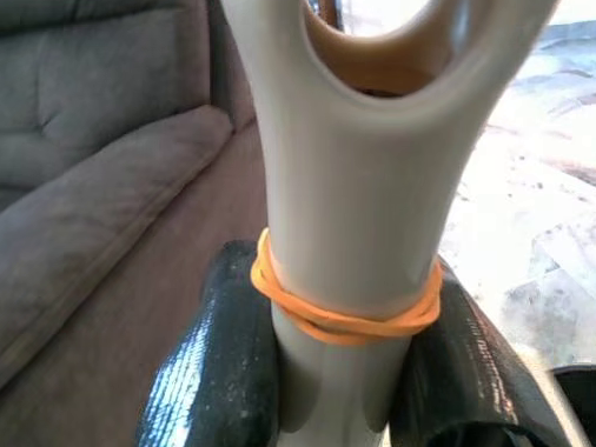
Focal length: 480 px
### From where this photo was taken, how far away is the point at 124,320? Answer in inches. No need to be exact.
25 inches.

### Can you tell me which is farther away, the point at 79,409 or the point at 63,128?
The point at 63,128.

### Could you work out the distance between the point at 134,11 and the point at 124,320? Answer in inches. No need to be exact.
21 inches.

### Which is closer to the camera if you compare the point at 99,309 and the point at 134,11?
The point at 99,309.

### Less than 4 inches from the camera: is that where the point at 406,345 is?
Yes.

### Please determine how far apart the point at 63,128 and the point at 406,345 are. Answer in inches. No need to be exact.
39 inches.

